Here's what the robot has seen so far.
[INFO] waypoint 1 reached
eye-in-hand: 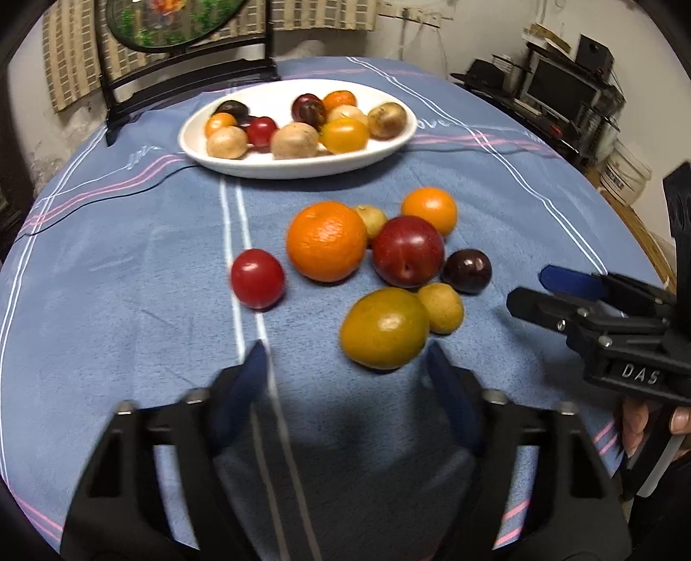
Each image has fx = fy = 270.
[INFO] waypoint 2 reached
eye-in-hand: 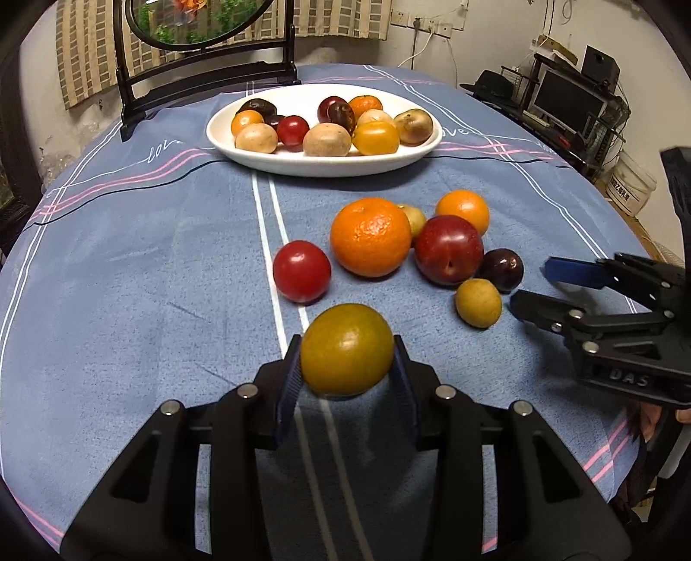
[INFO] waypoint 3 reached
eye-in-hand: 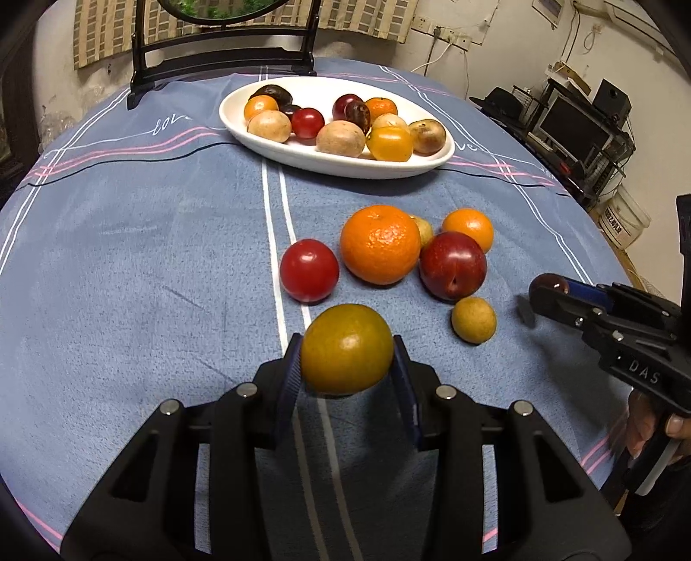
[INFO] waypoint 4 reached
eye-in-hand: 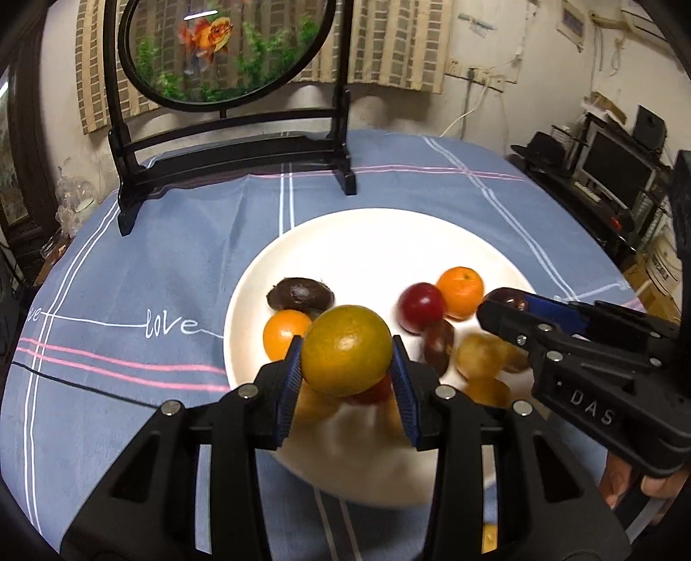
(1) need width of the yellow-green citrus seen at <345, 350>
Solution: about 3.6 centimetres
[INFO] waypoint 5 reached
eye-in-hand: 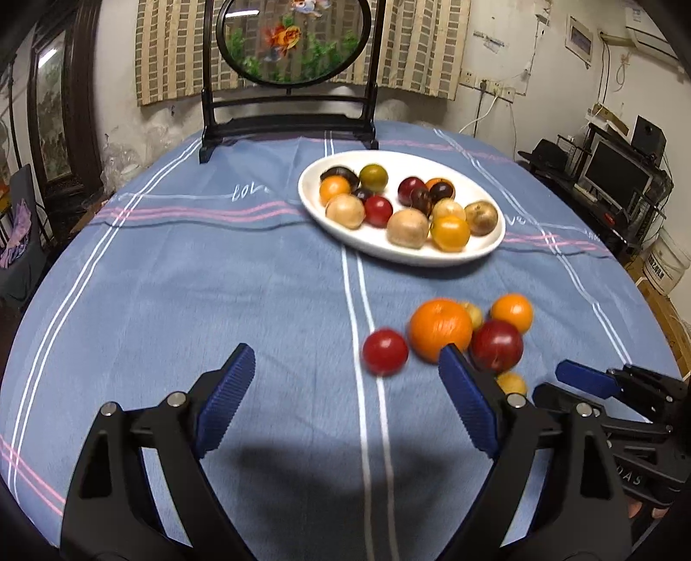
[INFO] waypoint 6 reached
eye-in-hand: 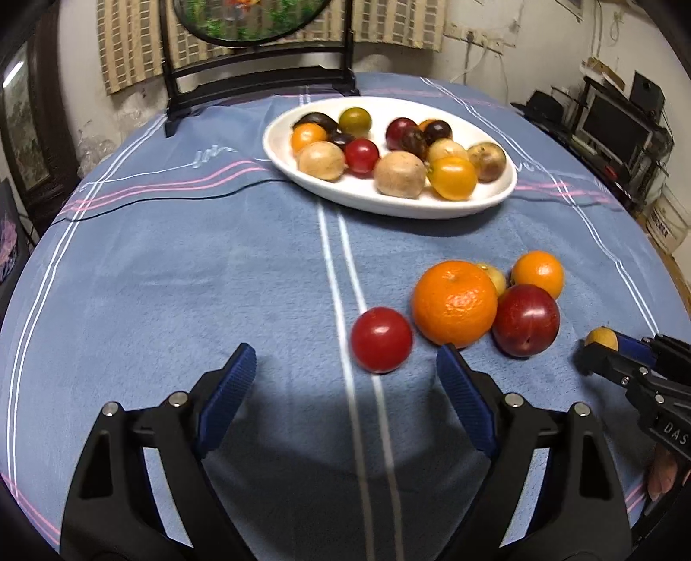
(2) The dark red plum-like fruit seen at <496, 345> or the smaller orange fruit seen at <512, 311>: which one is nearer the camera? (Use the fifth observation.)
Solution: the dark red plum-like fruit
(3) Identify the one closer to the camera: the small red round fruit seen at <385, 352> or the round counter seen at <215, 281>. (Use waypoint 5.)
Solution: the small red round fruit
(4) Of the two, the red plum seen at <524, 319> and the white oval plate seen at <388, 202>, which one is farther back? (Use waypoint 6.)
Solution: the white oval plate
